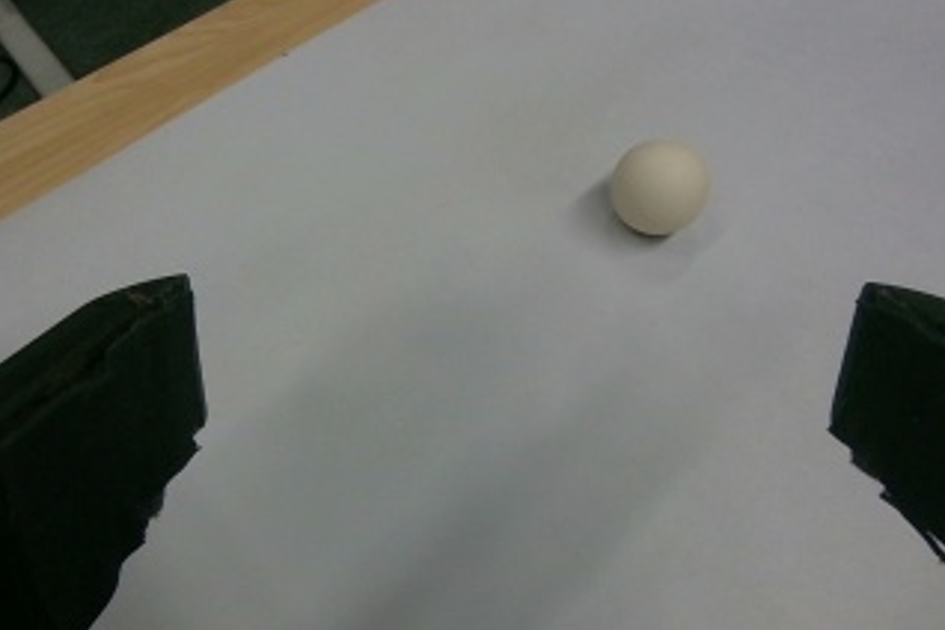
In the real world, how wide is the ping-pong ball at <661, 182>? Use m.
Close to 0.039 meters.
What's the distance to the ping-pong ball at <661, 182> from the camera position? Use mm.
Roughly 258 millimeters from the viewpoint.
